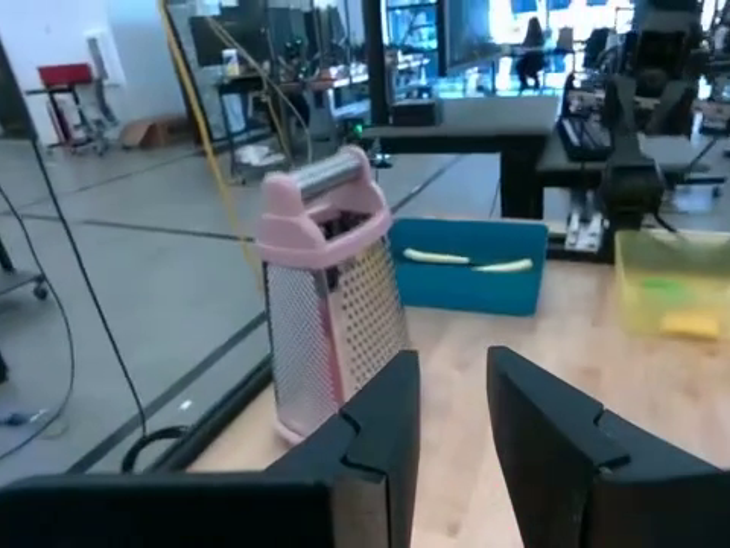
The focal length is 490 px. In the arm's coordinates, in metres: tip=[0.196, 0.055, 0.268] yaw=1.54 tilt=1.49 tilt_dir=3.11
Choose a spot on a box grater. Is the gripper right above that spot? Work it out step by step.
Box grater: at (339, 329)
Where the gripper would land: below the picture
Gap right in the picture ≈ -0.069 m
Gap up in the picture ≈ 0.260 m
Picture right, in the arm's axes = (cos(yaw), sin(yaw)) = (cos(1.54), sin(1.54)) = (0.031, 1.000)
Picture up, in the arm's axes = (-sin(yaw), cos(yaw)) = (-1.000, 0.031)
Move = gap right × picture right + gap up × picture up = -0.069 × (0.031, 1.000) + 0.260 × (-1.000, 0.031) = (-0.262, -0.061) m
Goal = tip + move = (0.196, 0.055) + (-0.262, -0.061) = (-0.066, -0.006) m
Length of the move = √((-0.262)² + (-0.061)²) = 0.269 m
Lined up (within 0.02 m)? 0.269 ≥ 0.02, so no
